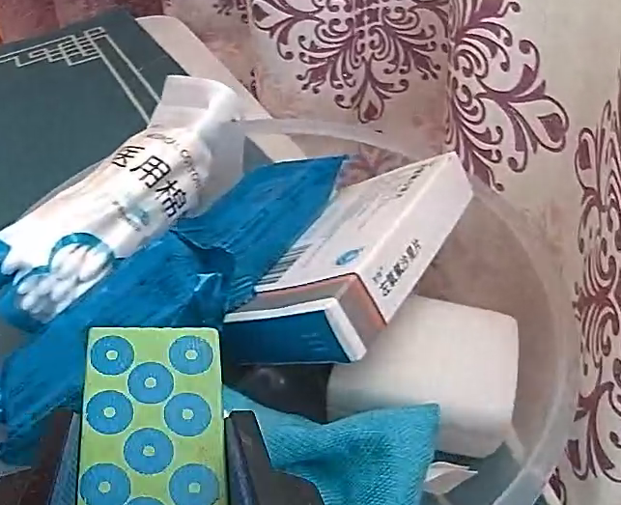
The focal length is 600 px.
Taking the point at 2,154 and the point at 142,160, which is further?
the point at 2,154

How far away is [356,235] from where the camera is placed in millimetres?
205

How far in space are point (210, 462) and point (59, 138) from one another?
0.30 m

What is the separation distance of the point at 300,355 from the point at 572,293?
10.5 cm

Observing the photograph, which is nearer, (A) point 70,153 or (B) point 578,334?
(B) point 578,334

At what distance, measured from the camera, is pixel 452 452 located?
187 millimetres

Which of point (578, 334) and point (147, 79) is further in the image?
point (147, 79)

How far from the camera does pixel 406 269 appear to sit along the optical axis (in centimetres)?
19.3

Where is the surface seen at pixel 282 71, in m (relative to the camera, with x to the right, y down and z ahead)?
(-0.013, -0.105, 0.339)

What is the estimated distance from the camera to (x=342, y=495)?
0.469 ft

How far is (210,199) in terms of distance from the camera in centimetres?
24.4

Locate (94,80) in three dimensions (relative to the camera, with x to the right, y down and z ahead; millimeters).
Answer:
(-155, -129, 406)

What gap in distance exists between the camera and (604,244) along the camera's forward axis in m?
0.16

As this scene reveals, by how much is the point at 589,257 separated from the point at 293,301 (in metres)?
0.10

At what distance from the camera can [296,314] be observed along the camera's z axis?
6.84 inches

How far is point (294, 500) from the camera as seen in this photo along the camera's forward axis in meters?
0.09

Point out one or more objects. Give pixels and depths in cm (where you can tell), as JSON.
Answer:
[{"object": "clear round plastic bowl", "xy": [547, 389]}, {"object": "white medicine box", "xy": [379, 253], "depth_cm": 18.5}, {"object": "white block", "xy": [437, 389], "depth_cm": 18.0}, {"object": "blue cloth", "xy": [358, 457], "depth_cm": 14.5}]

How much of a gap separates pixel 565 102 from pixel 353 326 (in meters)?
0.11
